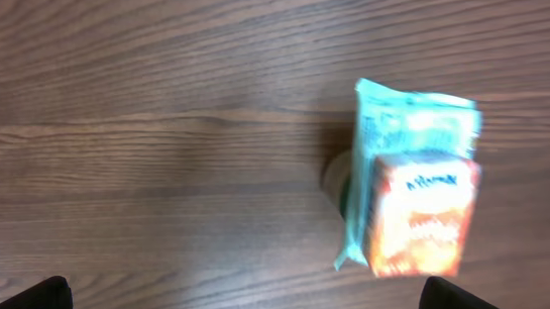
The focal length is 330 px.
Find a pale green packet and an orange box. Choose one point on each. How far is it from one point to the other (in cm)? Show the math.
Pale green packet: at (408, 122), depth ~ 20.1 cm
Orange box: at (424, 190), depth ~ 18.7 cm
Offset in the image plane ~ 4.1 cm
Depth offset = 20.1 - 18.7 = 1.4 cm
Straight-line distance = sqrt(offset in the image plane**2 + depth offset**2) = sqrt(4.1**2 + 1.4**2) = 4.3 cm
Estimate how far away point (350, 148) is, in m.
0.316
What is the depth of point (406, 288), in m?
0.347
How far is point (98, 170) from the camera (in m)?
0.325
